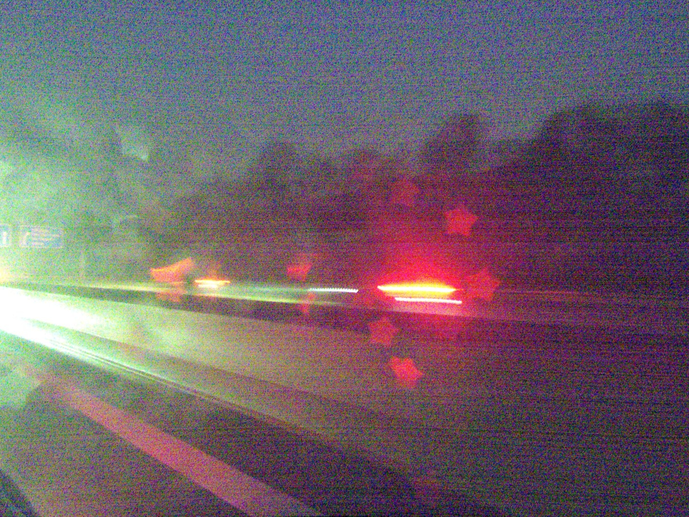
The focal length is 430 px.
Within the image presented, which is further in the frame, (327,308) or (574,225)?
(574,225)

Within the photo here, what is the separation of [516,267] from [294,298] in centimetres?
2271

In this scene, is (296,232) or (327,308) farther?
(296,232)

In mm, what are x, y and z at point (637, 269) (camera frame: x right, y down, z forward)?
(15303, 524, 22937)

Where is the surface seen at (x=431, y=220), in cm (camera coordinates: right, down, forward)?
(718, -305, 3576)

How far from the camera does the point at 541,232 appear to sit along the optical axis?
26.0 meters

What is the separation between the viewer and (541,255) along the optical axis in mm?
25914

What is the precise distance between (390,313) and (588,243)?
22.7 m

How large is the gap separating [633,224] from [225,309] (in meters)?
22.7

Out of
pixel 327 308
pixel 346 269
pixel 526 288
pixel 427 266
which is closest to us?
pixel 327 308

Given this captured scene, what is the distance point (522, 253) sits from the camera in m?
26.6

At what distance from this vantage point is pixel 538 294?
84.8 feet

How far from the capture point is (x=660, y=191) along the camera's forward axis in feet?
97.6

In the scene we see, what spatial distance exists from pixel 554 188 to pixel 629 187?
8842 mm

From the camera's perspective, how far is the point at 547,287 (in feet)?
84.3

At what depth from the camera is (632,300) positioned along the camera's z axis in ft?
70.6

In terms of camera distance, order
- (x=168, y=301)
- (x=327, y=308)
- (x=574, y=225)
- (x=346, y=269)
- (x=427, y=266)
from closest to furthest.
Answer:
(x=327, y=308) → (x=168, y=301) → (x=574, y=225) → (x=427, y=266) → (x=346, y=269)

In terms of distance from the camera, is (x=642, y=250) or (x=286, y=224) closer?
(x=642, y=250)

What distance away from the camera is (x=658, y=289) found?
22402 millimetres

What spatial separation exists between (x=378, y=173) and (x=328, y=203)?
7.75 metres

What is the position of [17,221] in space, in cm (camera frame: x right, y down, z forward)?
(-5125, -566, 6567)

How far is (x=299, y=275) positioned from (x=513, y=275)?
18.8 m

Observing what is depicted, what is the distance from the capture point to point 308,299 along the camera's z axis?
22.8ft
